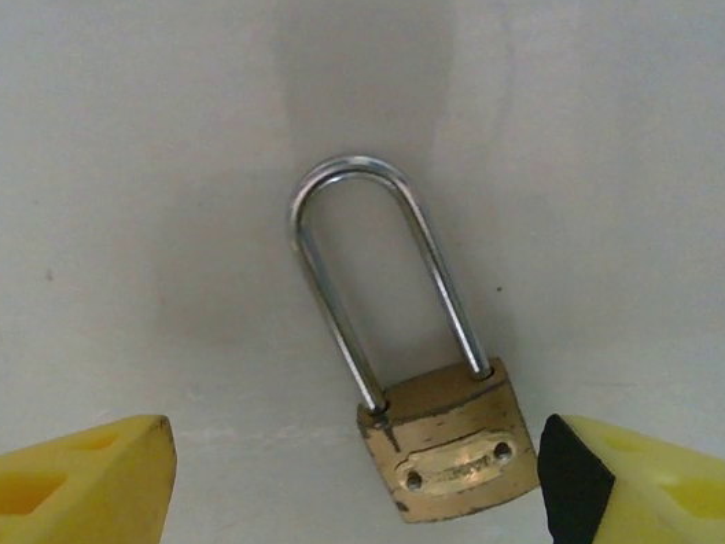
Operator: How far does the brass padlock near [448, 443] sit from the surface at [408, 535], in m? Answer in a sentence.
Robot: The distance from the surface at [408, 535] to the brass padlock near [448, 443] is 0.038 m.
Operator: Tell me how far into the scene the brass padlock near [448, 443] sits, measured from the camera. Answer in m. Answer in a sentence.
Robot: The depth of the brass padlock near [448, 443] is 0.102 m.
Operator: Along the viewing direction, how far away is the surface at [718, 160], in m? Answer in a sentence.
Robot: Measured from the camera, the surface at [718, 160] is 0.095 m away.
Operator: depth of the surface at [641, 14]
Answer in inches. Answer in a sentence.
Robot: Seen from the camera, the surface at [641, 14] lies at a depth of 3.4 in.
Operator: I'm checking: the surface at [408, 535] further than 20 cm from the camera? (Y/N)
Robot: N
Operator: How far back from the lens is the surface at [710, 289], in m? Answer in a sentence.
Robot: Measured from the camera, the surface at [710, 289] is 0.104 m away.
